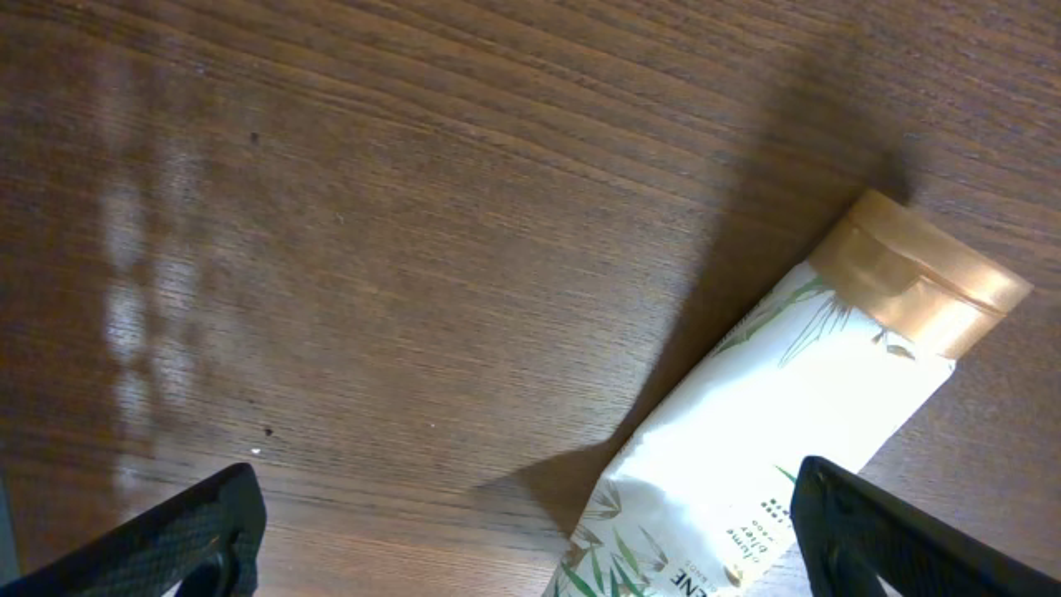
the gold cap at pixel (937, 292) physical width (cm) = 2.6
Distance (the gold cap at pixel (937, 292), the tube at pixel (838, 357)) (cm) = 2.9
